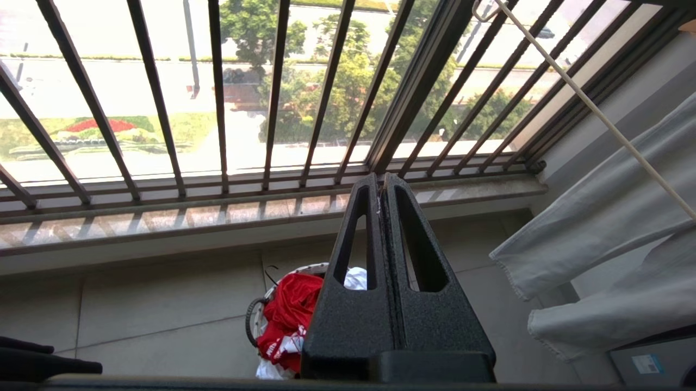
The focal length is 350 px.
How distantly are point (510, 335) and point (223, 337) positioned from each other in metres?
1.191

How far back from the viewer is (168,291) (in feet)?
4.313

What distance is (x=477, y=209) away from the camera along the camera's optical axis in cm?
169.9

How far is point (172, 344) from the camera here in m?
1.239

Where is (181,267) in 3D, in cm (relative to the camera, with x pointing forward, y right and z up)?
(136.7, -63.5, -25.7)

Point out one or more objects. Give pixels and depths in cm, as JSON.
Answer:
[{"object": "garment", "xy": [287, 312], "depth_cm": 95.8}]

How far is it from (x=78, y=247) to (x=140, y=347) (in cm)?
40.6

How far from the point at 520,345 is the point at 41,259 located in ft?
5.992

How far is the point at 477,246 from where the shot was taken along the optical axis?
1708 millimetres

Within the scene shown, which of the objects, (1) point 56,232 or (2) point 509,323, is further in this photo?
(2) point 509,323

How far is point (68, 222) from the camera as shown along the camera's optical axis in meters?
1.071

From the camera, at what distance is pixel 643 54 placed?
3.691 ft

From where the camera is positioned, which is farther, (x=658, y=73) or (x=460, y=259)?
(x=460, y=259)

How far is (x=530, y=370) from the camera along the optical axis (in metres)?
1.459

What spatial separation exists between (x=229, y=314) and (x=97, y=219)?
1.814 feet

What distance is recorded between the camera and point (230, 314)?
1.334 meters

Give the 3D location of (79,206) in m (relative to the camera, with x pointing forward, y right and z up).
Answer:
(1.054, -0.800, -0.014)
